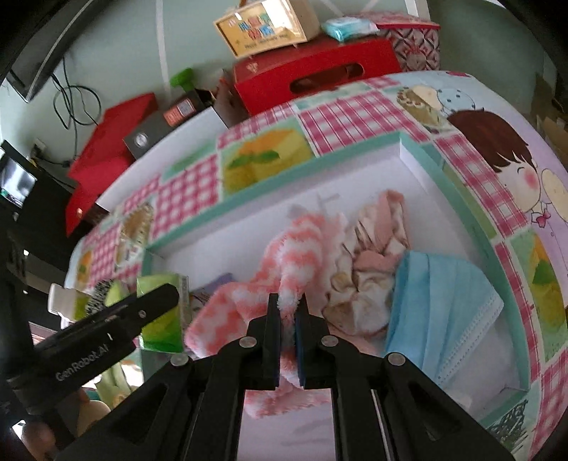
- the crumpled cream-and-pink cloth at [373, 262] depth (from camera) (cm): 12
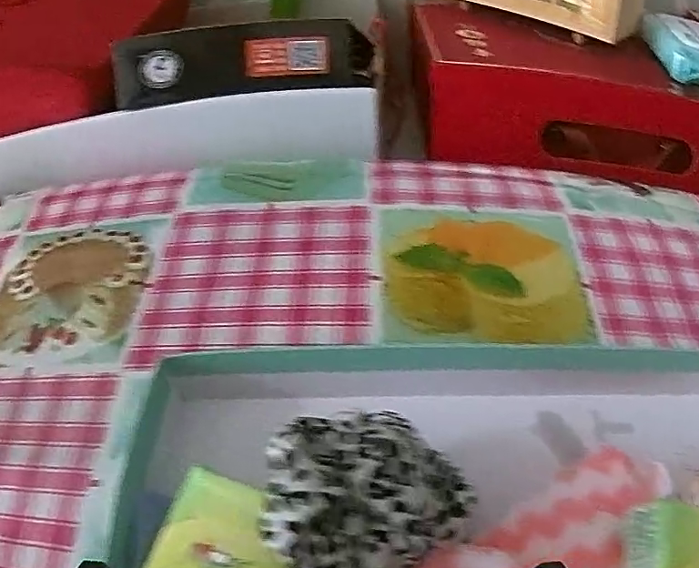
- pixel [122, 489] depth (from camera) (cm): 19
